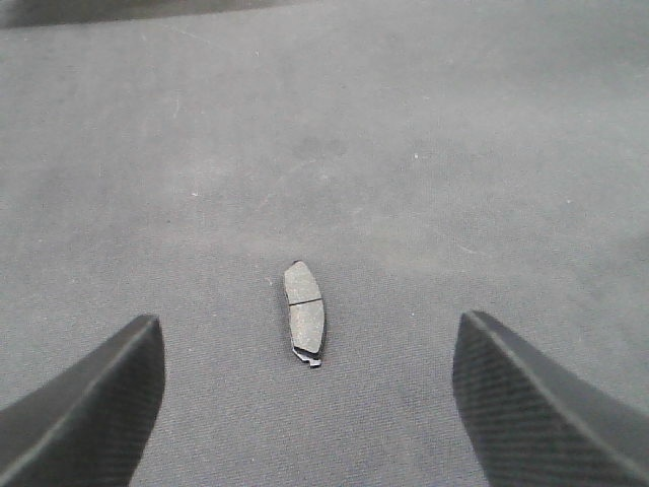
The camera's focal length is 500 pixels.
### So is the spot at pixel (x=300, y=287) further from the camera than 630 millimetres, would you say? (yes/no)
No

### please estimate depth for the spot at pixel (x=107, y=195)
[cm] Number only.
59.9

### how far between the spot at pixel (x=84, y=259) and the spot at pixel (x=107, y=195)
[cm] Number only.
9.4

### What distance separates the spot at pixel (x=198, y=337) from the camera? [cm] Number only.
47.7

